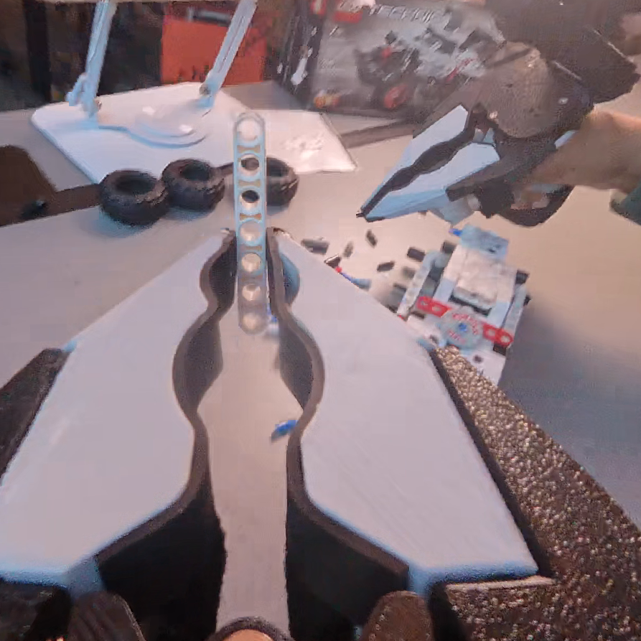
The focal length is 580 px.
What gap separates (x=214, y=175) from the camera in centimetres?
48.7

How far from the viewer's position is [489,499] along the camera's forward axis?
0.248 ft

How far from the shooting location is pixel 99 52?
0.47m

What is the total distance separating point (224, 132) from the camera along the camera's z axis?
59.6 centimetres

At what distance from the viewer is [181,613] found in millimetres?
260

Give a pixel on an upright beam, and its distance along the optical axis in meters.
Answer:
[249,208], 0.132 meters

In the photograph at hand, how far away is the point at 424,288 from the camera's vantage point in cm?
40.8

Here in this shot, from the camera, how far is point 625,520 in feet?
0.25

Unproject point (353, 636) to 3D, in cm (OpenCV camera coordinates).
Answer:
(1.2, 14.4, 27.5)

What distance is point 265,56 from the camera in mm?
2221
